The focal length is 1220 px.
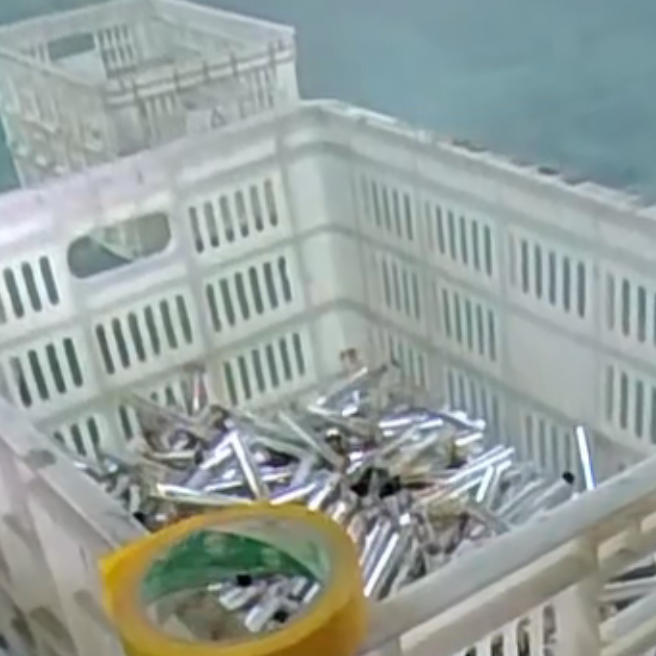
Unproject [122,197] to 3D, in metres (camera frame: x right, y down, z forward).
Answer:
(-0.173, -0.109, 1.066)

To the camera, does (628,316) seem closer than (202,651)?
No

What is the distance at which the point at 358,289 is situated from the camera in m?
1.203

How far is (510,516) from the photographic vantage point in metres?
0.925

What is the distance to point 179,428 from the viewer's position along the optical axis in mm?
1088

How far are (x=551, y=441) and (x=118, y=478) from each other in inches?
14.48

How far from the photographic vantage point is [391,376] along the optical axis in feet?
3.809

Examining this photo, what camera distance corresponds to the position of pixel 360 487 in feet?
3.369

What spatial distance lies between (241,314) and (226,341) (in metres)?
0.032

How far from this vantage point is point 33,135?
6.348 ft

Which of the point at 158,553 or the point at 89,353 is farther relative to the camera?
the point at 89,353

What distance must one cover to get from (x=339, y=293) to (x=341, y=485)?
25.5 centimetres

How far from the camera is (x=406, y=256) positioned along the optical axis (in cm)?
113.9

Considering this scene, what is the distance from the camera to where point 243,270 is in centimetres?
116.3

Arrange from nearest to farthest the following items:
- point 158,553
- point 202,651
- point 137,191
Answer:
point 202,651, point 158,553, point 137,191

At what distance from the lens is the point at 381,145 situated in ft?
3.592

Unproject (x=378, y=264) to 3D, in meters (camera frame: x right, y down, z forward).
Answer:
(0.048, -0.060, 1.174)

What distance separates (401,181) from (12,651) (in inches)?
20.67

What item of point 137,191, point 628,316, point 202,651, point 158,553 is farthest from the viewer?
point 137,191

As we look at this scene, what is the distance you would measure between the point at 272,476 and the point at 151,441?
11.9 centimetres

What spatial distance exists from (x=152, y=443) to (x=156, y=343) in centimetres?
10.6

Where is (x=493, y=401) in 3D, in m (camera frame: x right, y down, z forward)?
(0.148, 0.065, 1.085)

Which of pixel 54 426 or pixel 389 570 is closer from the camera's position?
pixel 389 570
